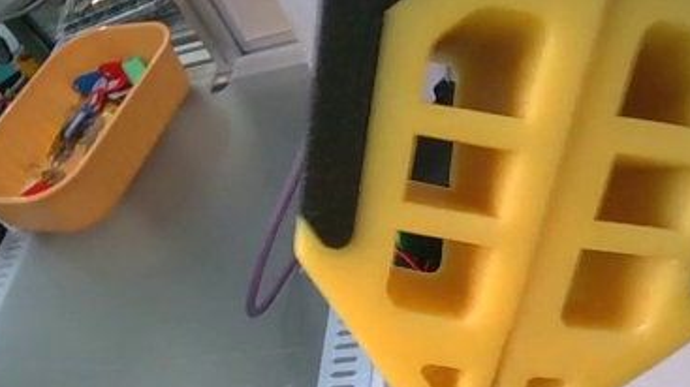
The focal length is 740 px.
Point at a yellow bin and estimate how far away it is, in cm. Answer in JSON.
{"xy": [8, 160], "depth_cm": 74.9}
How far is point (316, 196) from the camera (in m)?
0.075
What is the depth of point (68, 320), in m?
0.632
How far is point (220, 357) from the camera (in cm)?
55.3
